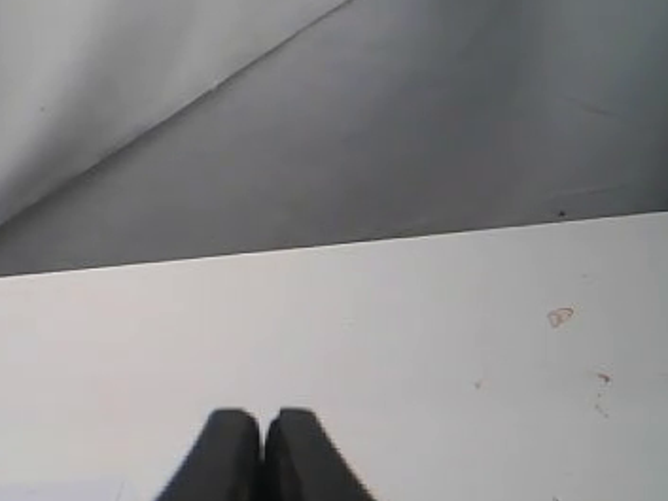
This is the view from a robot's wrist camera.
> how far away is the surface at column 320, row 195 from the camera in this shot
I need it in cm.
I'd say 101.2 cm.
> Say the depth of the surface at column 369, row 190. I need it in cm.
Somewhere near 100.5 cm.
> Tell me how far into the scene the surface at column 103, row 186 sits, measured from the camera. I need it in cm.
101.9 cm or so.
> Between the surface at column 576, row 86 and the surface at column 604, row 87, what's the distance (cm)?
About 2.6 cm apart.
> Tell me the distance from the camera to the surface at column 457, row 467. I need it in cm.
About 45.4 cm from the camera.
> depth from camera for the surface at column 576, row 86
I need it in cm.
It's roughly 93.2 cm from the lens.
